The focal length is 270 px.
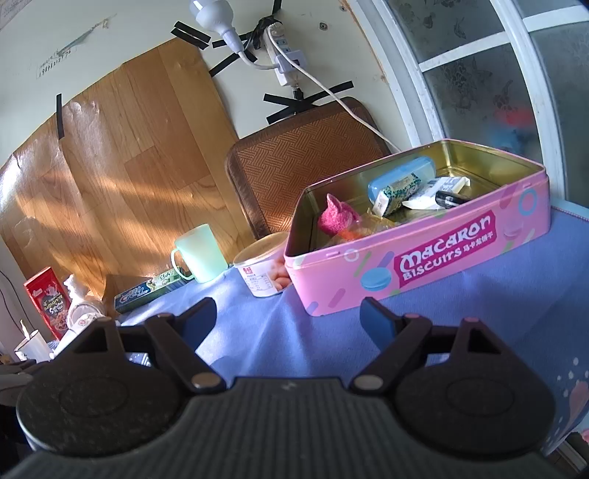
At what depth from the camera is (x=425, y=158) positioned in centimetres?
43.8

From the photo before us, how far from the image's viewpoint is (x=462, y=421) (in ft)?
0.117

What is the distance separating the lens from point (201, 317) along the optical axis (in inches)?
4.65

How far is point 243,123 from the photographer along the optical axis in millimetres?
572

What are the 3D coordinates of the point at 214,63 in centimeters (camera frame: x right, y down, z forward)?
(-16.9, -39.5, 52.4)

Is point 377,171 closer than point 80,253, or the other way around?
point 377,171

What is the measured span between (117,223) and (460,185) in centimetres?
71.1

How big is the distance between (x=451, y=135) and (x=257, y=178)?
483mm

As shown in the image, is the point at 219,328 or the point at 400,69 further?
the point at 400,69

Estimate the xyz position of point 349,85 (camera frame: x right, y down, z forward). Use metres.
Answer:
(0.150, -0.370, 0.591)

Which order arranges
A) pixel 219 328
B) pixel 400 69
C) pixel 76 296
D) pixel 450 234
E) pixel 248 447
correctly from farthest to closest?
pixel 400 69, pixel 76 296, pixel 219 328, pixel 450 234, pixel 248 447

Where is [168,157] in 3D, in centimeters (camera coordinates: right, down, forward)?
(-26.8, -17.4, 55.3)

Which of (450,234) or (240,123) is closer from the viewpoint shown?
(450,234)

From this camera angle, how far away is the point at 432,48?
444 mm

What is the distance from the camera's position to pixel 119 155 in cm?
52.7

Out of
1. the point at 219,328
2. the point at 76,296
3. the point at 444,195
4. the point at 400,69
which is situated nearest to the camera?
the point at 444,195

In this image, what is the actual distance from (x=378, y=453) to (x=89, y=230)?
736mm

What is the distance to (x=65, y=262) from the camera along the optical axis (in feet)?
1.828

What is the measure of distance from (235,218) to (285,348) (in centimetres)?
42.6

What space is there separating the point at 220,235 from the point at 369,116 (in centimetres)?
45.9

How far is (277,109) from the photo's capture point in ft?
1.891

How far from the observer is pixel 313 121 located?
570mm

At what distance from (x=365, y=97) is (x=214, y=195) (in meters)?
0.443
